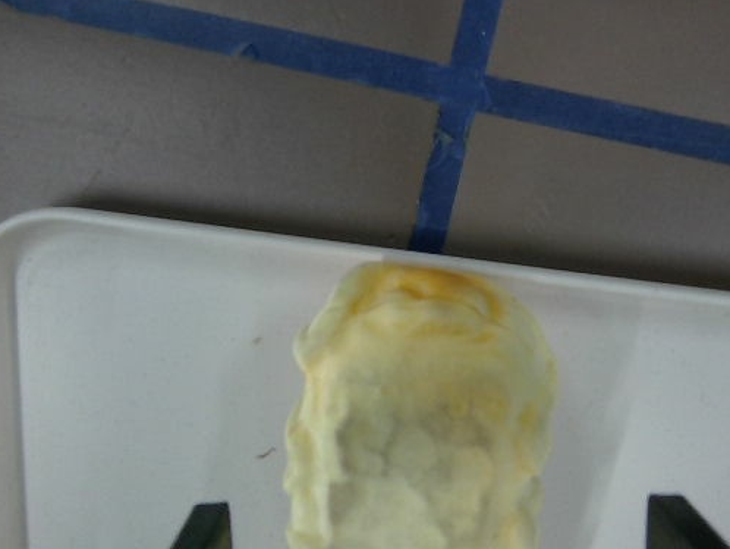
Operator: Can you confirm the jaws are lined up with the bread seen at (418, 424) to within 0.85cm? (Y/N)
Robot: N
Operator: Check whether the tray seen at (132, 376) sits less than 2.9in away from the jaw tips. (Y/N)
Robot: N
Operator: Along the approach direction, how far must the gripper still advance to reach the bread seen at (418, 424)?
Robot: Moving straight along its axis, the tool tip reaches the level of the bread seen at (418, 424) after 0.007m.
